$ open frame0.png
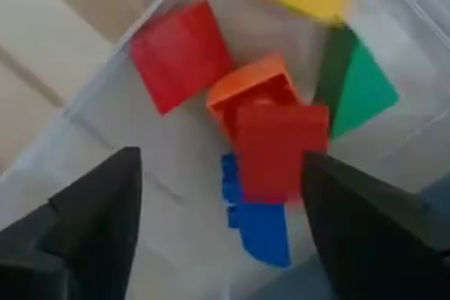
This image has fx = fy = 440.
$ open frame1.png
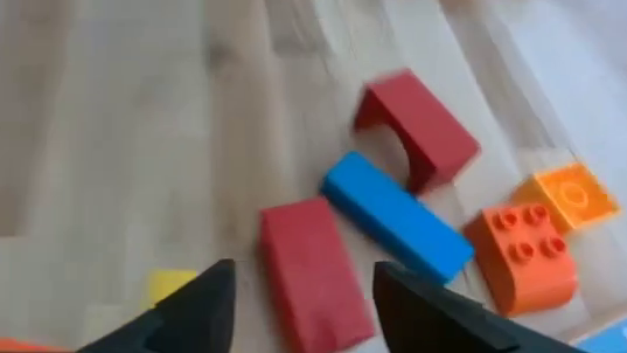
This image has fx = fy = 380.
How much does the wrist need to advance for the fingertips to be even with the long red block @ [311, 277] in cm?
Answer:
3.2 centimeters more.
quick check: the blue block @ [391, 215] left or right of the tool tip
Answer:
From what I can see, right.
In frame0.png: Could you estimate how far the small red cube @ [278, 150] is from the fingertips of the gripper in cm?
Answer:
I'd put it at 5.6 centimeters.
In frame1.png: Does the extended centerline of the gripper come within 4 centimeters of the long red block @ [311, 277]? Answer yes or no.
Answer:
yes
